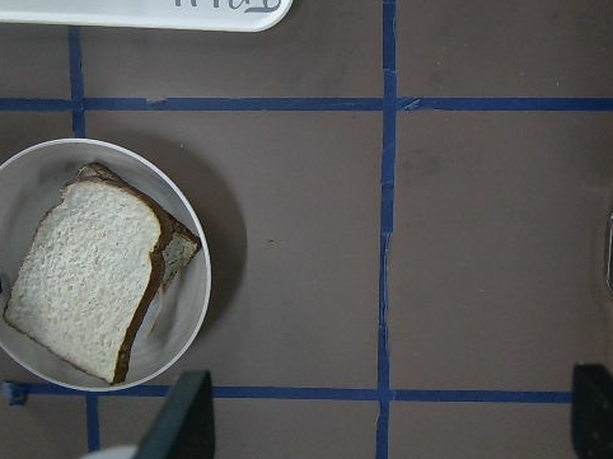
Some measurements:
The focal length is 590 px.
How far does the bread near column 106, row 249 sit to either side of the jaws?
left: 195 mm
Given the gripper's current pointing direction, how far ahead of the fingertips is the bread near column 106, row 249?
287 mm
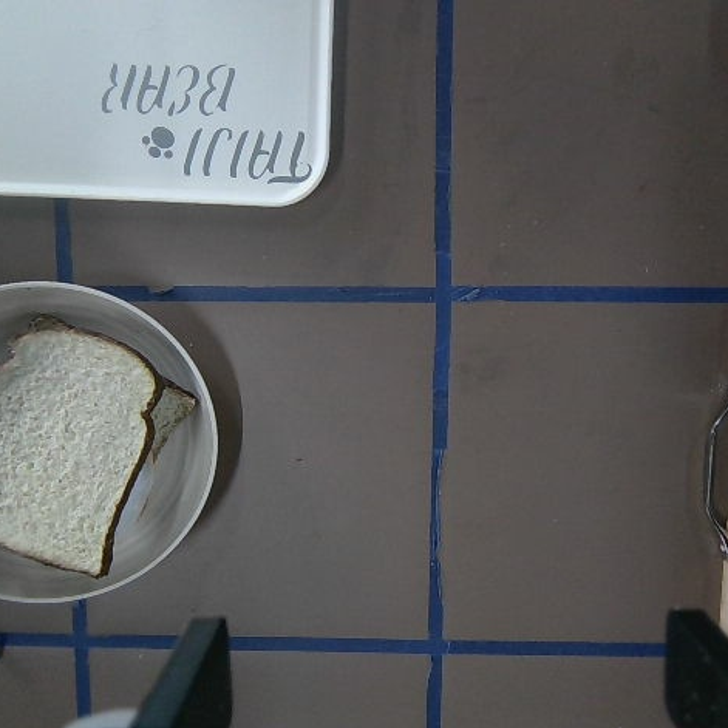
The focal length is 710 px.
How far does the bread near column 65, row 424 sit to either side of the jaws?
left: 219 mm
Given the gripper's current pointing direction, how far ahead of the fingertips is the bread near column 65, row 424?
295 mm
